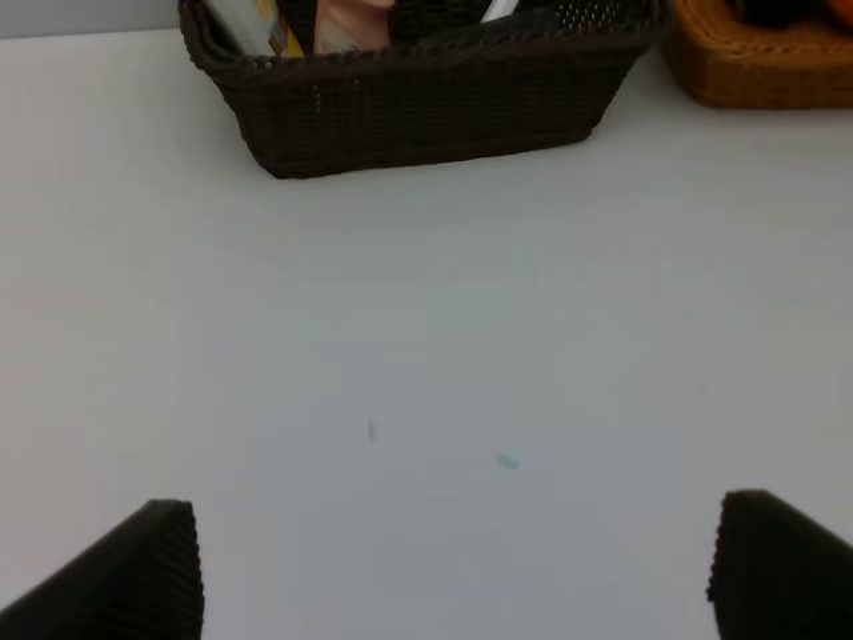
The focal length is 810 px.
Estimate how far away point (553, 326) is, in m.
0.38
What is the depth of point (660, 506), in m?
0.32
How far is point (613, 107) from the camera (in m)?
0.49
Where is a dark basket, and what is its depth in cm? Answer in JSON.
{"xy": [427, 100], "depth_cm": 39.4}
